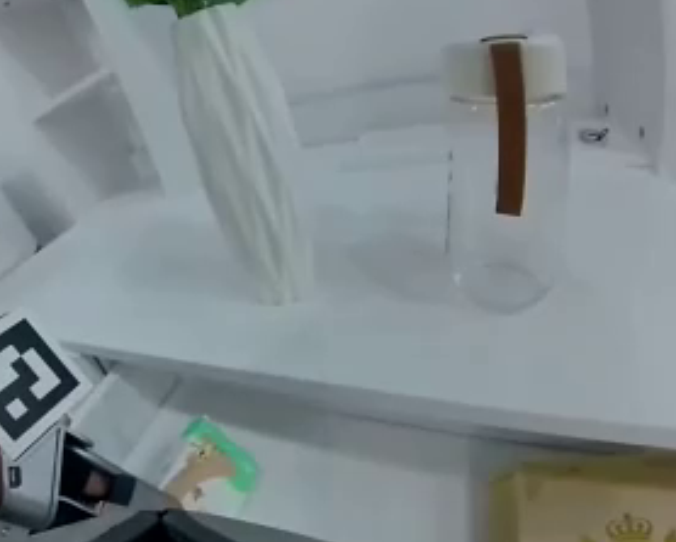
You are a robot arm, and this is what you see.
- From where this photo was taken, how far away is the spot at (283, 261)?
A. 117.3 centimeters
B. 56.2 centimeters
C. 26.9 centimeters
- C.
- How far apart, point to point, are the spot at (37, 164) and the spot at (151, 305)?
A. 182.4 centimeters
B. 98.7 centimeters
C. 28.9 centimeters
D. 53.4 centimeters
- B.
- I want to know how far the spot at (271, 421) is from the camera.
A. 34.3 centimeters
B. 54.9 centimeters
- A.
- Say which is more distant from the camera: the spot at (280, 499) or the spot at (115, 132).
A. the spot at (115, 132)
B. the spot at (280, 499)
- A.
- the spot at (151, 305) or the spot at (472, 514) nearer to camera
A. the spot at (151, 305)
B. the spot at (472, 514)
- B.
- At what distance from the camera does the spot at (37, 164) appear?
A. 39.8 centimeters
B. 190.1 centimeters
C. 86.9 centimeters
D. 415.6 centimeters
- C.
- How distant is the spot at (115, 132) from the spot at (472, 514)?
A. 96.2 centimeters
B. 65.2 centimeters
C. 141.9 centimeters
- A.
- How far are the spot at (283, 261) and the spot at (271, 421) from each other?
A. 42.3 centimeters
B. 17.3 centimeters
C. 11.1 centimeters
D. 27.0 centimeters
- B.
